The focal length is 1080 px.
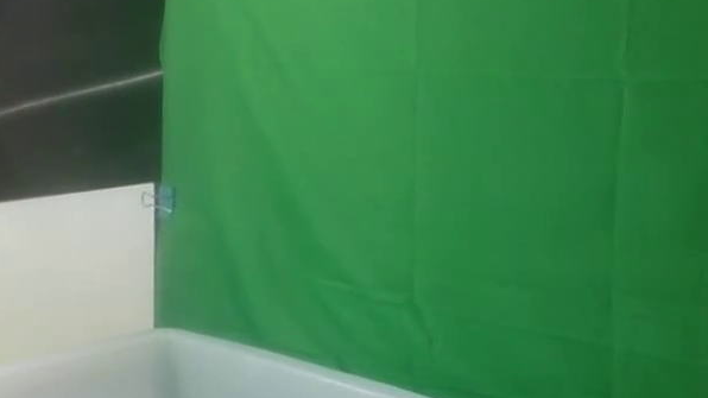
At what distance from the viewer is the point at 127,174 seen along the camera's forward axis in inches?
49.22

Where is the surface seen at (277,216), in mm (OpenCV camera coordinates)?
(-69, 17, 992)

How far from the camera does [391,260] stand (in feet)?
2.997

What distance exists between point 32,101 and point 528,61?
58.3 centimetres

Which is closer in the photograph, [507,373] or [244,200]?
[507,373]

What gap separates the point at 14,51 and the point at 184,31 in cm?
21.6

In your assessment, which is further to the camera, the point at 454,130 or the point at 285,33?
the point at 285,33

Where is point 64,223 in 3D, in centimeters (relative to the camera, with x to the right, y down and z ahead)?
(-52.3, 4.8, 202.4)

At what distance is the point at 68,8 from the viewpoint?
119.1 centimetres

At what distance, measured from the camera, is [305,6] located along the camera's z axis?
3.120 feet

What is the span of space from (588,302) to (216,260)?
0.396 m

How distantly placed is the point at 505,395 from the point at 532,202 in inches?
6.26

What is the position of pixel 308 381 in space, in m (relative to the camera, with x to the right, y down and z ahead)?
(-0.039, 0.155, 0.912)

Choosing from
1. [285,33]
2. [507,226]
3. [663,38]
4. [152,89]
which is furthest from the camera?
[152,89]

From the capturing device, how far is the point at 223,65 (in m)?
1.019

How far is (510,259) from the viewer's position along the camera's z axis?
840 millimetres

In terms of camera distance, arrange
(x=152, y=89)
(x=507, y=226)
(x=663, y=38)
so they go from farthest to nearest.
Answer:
1. (x=152, y=89)
2. (x=507, y=226)
3. (x=663, y=38)

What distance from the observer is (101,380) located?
3.160ft

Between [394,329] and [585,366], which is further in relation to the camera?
[394,329]

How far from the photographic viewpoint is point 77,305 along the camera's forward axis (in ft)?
6.667

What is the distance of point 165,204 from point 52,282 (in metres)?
1.065

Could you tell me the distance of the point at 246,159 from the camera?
3.316ft

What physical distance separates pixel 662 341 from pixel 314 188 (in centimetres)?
34.5
